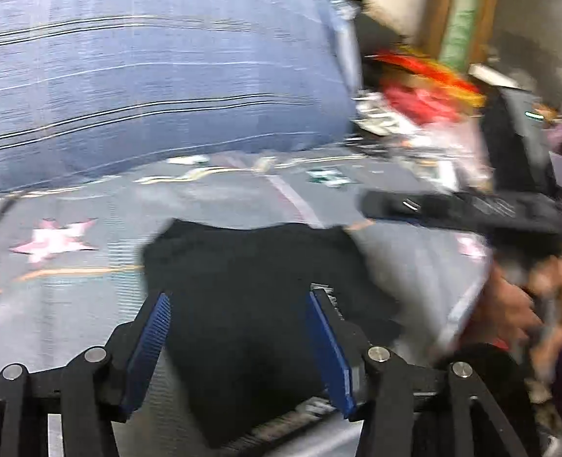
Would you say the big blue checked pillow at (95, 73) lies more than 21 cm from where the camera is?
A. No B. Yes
B. Yes
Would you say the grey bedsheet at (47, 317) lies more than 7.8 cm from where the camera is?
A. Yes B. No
A. Yes
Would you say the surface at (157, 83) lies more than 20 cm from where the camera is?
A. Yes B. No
A. Yes
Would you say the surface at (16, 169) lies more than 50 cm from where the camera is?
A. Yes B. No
B. No
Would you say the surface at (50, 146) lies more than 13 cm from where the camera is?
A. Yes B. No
A. Yes
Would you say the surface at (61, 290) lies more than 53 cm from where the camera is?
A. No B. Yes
A. No
